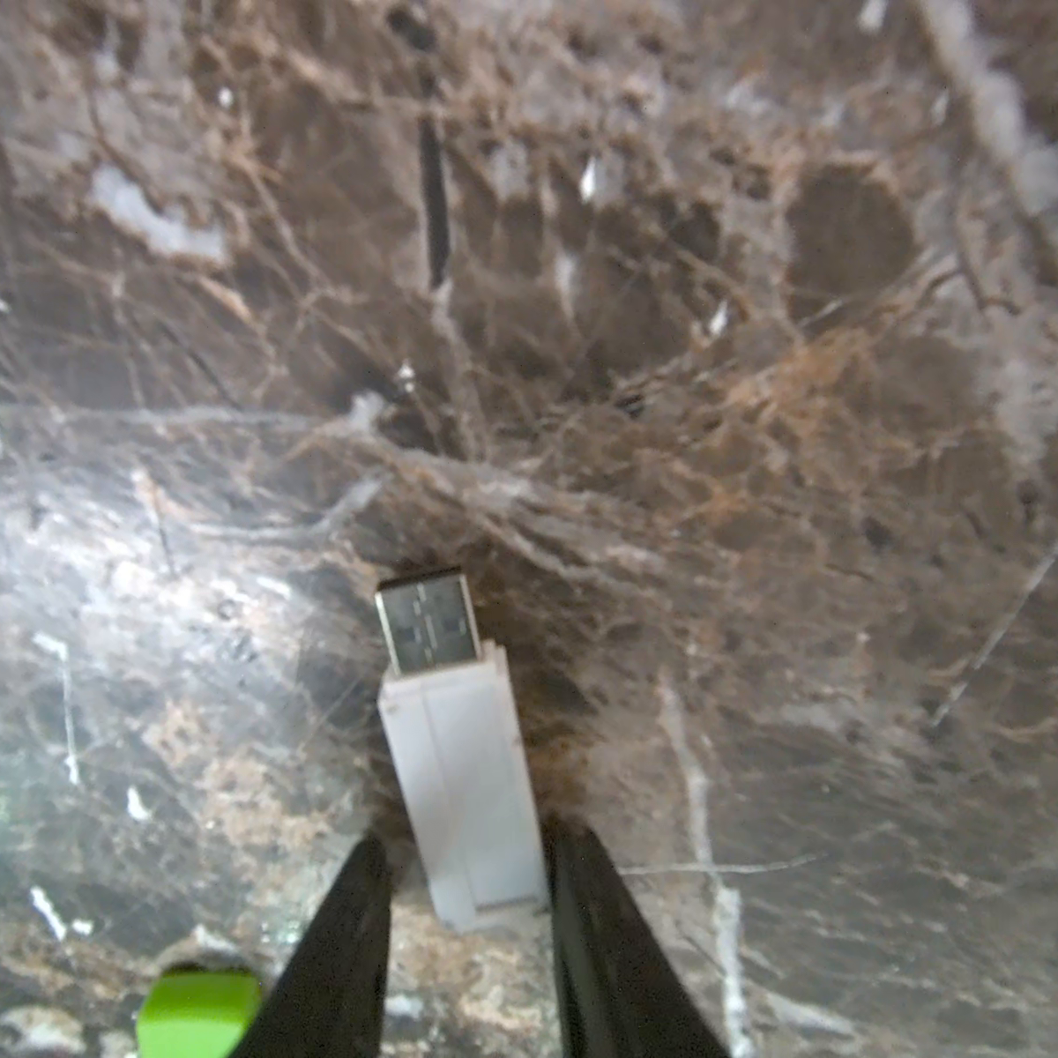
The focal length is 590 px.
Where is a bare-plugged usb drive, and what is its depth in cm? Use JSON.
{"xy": [468, 813], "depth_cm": 7.9}
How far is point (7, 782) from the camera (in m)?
0.091
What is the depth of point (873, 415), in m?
0.077
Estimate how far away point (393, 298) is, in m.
0.071
